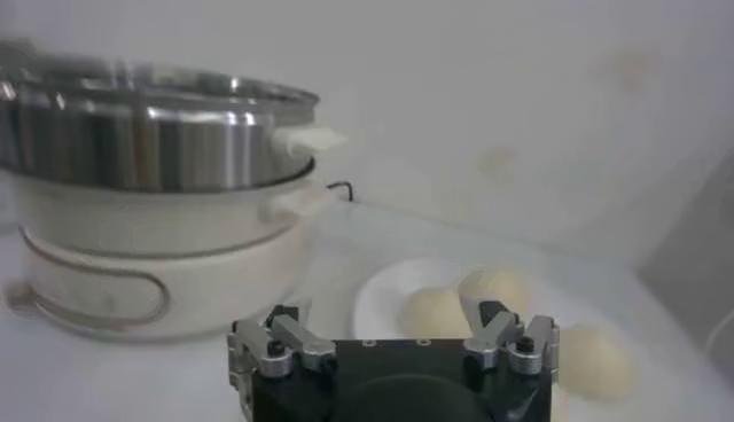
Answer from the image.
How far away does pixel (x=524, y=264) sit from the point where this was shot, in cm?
approximately 61.2 centimetres
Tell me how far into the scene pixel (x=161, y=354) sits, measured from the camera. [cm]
approximately 29.1 centimetres
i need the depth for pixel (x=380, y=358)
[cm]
approximately 15.5 centimetres
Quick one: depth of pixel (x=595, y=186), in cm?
approximately 57.0 centimetres
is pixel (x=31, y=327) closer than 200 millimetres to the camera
no
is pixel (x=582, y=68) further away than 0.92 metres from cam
no
